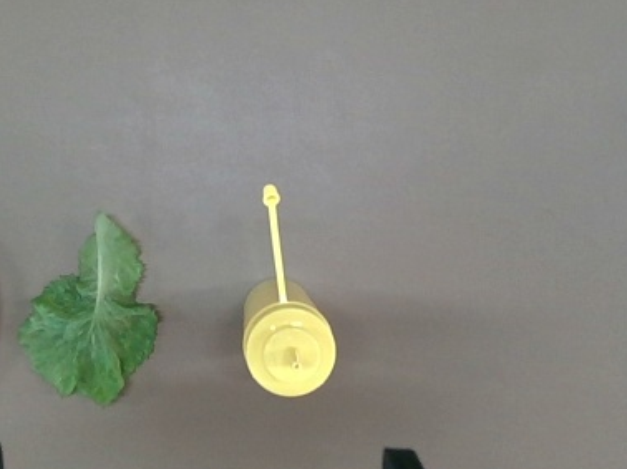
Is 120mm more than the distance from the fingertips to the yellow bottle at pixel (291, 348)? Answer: no
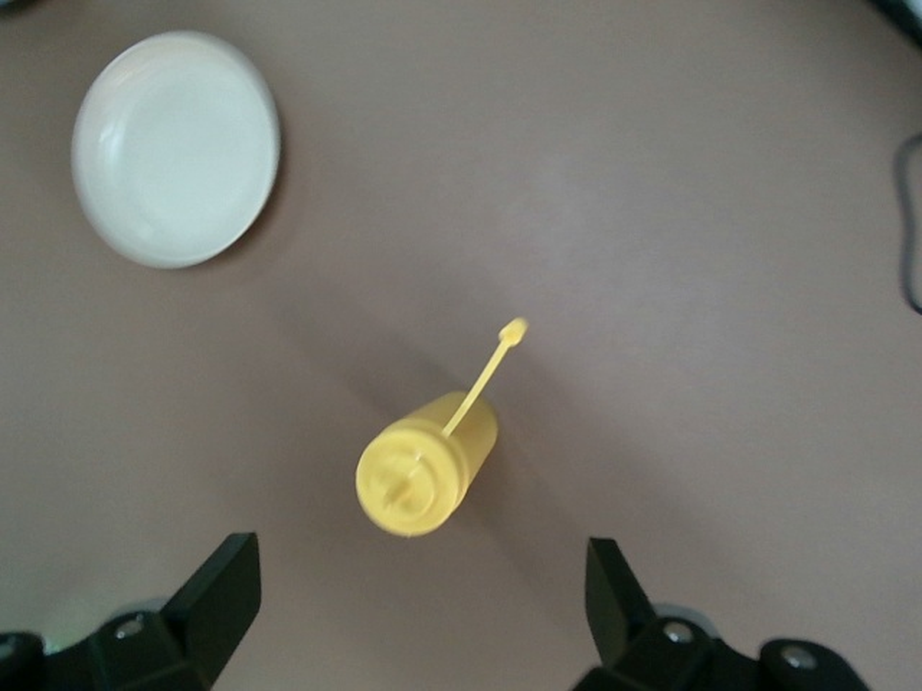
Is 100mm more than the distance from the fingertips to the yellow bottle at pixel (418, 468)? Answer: no
